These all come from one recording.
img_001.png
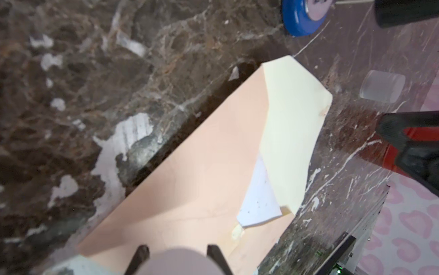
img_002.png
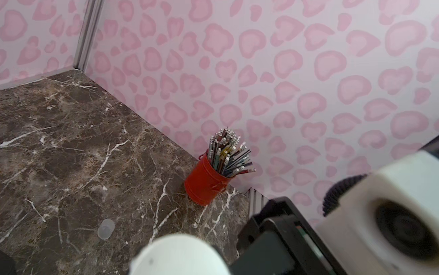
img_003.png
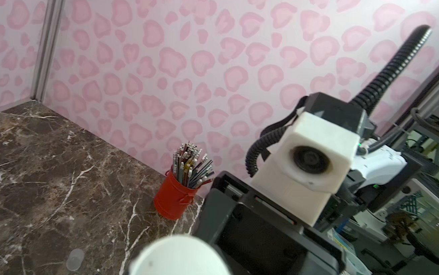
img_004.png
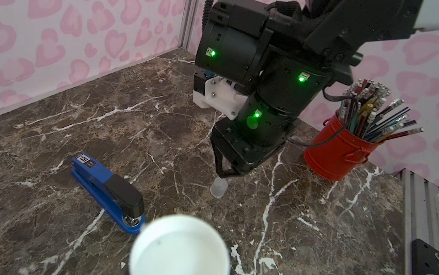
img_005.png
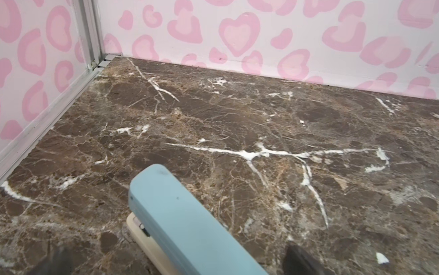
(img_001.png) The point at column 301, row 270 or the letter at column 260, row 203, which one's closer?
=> point at column 301, row 270
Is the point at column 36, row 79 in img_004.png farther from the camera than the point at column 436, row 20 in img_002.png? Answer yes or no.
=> No.
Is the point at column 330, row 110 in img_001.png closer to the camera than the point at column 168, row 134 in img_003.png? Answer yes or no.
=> Yes.
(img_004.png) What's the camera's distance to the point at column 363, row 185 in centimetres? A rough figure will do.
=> 57
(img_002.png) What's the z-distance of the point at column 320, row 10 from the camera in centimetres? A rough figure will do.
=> 59
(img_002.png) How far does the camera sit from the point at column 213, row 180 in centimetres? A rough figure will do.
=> 56
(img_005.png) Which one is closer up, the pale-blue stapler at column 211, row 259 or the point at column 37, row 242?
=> pale-blue stapler at column 211, row 259
